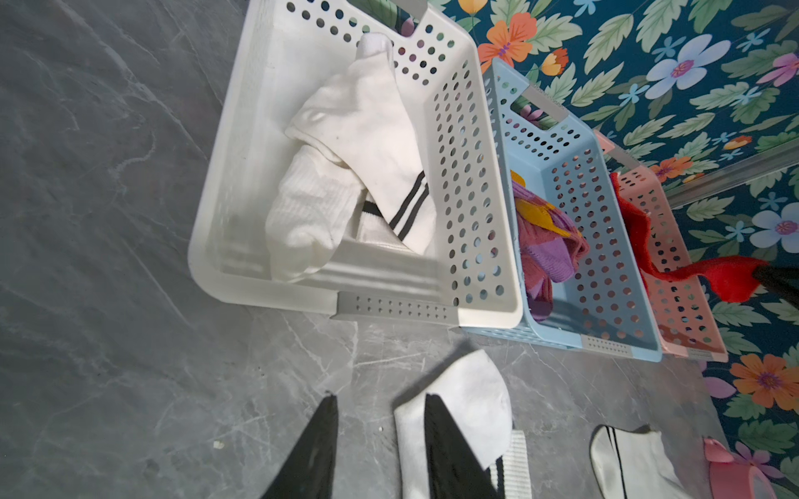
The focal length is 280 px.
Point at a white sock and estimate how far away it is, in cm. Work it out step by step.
Location: (320, 188)
Edges: (272, 203), (343, 235)
Apparent span = √((343 - 272)² + (235 - 203)²) = 78 px
Real span ≈ 5.4 cm
Depth = focal length × real span / apparent span = 280 × 5.4 / 78 = 19.4 cm
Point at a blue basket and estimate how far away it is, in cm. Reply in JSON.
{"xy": [600, 319], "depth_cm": 33.8}
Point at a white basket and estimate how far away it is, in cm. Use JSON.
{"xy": [301, 37], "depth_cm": 28.6}
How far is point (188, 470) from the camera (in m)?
0.153
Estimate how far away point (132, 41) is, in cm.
21.2
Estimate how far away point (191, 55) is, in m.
0.232
